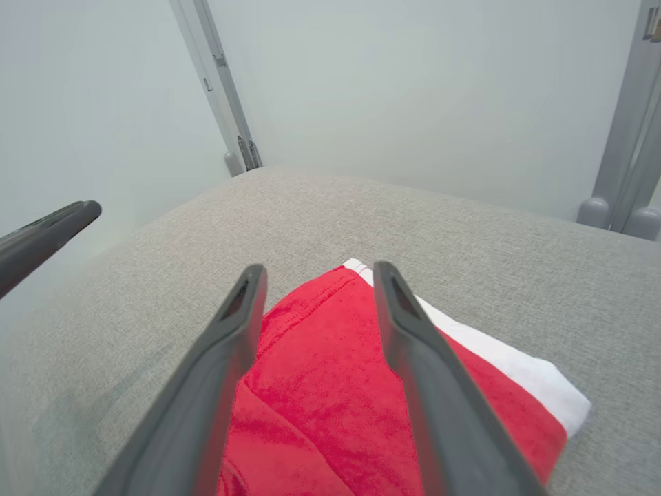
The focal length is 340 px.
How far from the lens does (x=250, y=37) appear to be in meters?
0.88

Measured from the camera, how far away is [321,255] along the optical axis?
1.144 ft

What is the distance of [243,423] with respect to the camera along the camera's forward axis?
17.8cm

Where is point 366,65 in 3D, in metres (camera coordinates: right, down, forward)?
(0.075, -0.379, 0.707)

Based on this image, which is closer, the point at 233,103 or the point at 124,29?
the point at 124,29

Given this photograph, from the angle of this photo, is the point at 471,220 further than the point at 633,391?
Yes

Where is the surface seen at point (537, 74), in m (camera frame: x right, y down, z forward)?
(0.311, -0.262, 0.523)

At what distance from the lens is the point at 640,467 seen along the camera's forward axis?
171 millimetres

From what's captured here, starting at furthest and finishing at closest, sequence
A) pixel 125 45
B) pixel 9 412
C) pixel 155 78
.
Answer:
pixel 155 78 → pixel 125 45 → pixel 9 412

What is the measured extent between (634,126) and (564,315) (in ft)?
1.34

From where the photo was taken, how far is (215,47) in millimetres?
980

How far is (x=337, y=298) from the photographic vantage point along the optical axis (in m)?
0.23

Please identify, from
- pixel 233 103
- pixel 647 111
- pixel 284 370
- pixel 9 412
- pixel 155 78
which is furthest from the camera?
pixel 233 103

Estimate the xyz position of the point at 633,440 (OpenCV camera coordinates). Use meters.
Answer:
(0.159, 0.101, 0.181)

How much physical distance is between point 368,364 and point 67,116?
3.019ft

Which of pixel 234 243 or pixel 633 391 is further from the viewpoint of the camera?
pixel 234 243

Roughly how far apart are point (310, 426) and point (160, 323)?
0.21 metres

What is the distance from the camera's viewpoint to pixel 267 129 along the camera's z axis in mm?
1070

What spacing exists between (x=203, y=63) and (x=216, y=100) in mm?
111

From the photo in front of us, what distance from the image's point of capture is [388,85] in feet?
2.30

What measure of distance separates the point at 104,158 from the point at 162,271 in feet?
2.09

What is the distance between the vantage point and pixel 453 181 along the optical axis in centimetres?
72.5

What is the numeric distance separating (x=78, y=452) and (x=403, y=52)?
73.6cm
